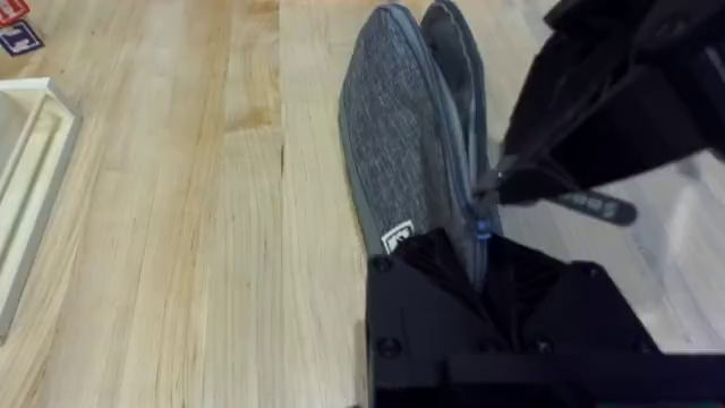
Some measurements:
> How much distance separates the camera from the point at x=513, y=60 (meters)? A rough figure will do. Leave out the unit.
0.36
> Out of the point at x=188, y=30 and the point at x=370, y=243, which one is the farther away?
point at x=188, y=30
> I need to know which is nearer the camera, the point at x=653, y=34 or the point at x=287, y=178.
point at x=653, y=34
